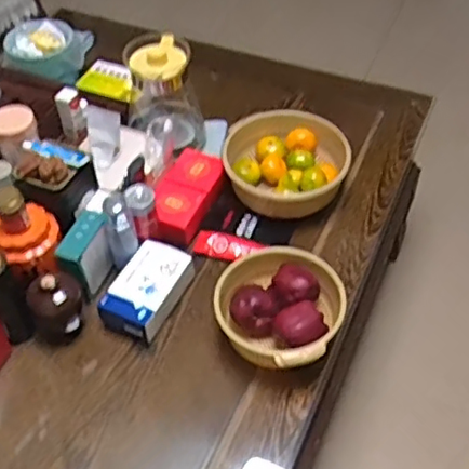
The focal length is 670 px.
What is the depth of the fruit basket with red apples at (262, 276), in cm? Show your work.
Endpoints: (212, 306), (347, 306)
Real size ≈ 21.6 cm
Size in pixels = 347 − 212 = 135 px
Distance = focal length × real size / size in pixels = 670 × 21.6 / 135 = 107.2 cm
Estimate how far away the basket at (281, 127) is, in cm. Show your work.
Endpoints: (221, 160), (351, 160)
Real size ≈ 25.6 cm
Size in pixels = 351 − 221 = 130 px
Distance = focal length × real size / size in pixels = 670 × 25.6 / 130 = 131.9 cm
